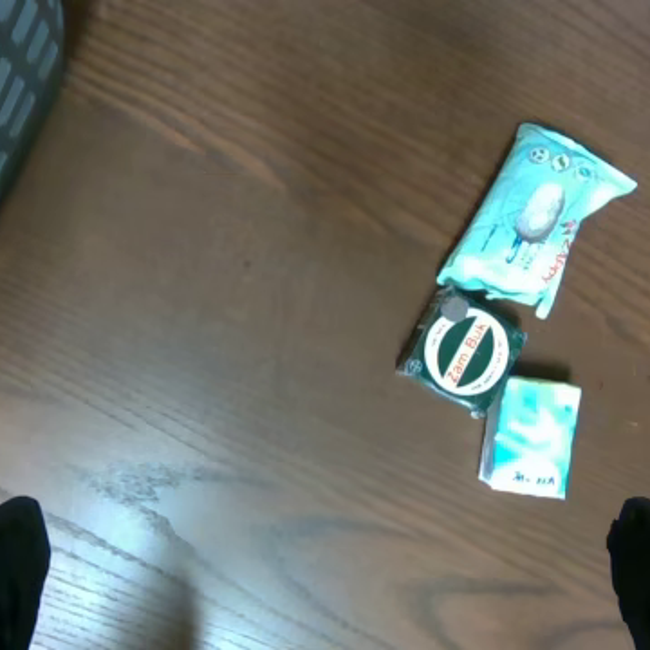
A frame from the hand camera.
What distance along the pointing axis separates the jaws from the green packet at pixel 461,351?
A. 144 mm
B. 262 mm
B. 262 mm
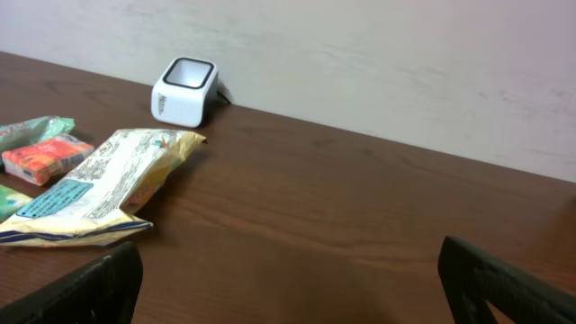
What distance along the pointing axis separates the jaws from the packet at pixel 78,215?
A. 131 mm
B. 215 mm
A. 131 mm
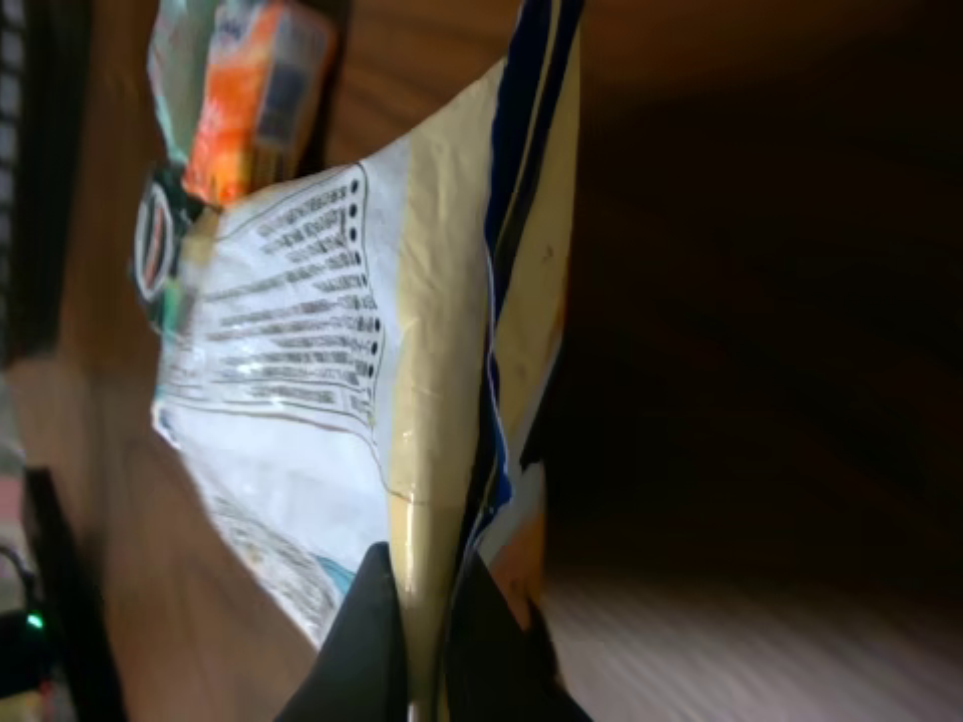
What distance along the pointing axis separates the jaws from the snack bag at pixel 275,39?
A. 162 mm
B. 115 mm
A. 162 mm
